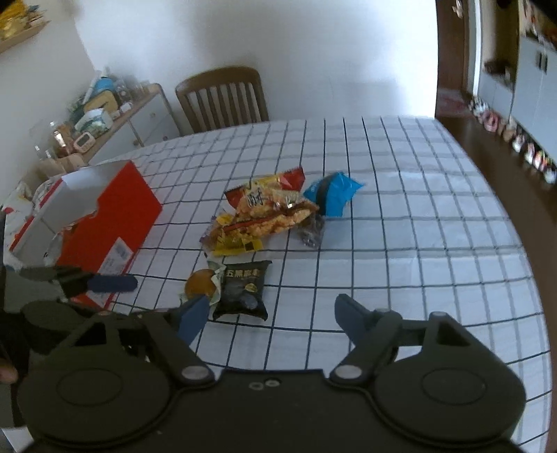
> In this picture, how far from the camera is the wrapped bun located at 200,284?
9.9in.
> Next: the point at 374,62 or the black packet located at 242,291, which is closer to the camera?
The black packet located at 242,291.
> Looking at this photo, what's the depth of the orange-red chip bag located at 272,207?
10.4in.
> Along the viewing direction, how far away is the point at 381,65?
32.4in.
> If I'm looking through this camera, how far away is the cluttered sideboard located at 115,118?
33.7in.
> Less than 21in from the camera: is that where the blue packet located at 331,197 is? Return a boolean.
True
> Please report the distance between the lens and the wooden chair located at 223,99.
40.2in.
